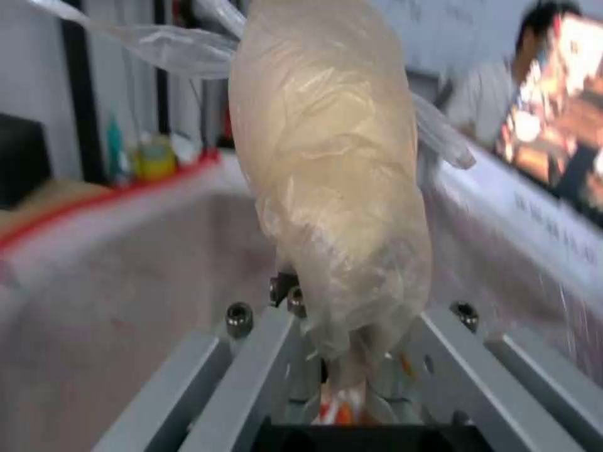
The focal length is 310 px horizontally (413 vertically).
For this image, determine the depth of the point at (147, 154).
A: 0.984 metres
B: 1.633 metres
A
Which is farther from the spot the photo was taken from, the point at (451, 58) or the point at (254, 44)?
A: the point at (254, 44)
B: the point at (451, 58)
B
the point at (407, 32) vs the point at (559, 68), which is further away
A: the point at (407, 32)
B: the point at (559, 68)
A
